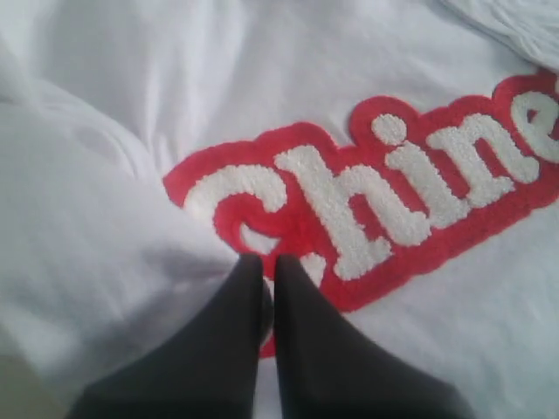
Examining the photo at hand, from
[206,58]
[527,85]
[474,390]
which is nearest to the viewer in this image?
[474,390]

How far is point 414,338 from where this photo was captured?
17.0cm

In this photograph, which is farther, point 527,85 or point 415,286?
point 527,85

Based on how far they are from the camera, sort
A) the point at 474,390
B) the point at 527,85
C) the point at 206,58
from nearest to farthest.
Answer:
the point at 474,390 → the point at 206,58 → the point at 527,85

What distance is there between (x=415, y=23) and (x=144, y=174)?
0.588ft

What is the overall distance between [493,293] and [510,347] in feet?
0.07

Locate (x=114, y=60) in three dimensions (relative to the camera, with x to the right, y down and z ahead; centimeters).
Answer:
(-7.0, -5.6, 18.8)

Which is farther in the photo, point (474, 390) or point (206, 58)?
point (206, 58)

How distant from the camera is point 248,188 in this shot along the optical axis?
0.602 feet

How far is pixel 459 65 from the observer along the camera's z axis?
0.798ft

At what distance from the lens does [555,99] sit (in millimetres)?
243

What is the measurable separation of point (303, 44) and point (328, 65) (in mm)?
17

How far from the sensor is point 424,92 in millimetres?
230

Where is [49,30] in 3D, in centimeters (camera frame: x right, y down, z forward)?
(-10.5, -7.3, 19.9)

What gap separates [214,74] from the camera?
202 millimetres

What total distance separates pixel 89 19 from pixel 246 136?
3.59 inches

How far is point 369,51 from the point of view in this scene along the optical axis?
0.756 feet

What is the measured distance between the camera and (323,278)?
6.89 inches

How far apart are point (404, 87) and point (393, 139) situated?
3.4cm

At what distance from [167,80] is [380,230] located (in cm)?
11.3

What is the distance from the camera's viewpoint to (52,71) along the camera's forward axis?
7.45 inches

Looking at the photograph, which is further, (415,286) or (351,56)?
(351,56)

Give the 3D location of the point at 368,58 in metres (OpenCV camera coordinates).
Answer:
(0.048, -0.069, 0.229)
